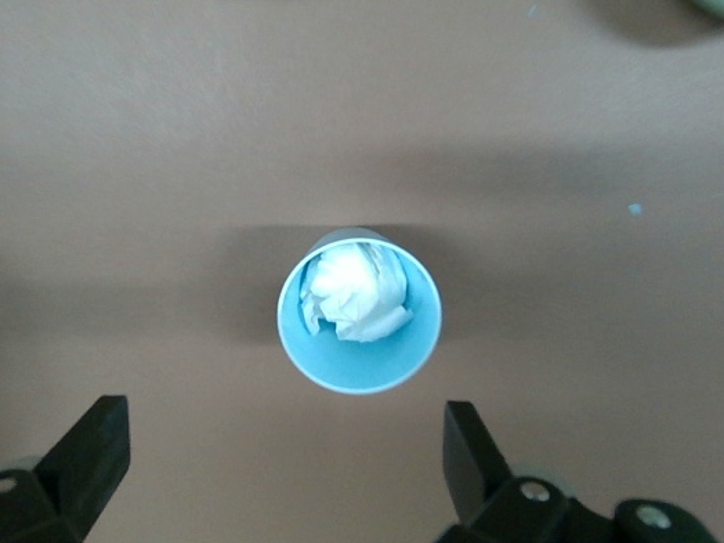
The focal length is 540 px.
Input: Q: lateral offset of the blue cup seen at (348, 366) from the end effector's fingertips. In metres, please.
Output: I'd say 0.025 m right.
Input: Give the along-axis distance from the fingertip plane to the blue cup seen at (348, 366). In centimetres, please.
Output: 11.1 cm.
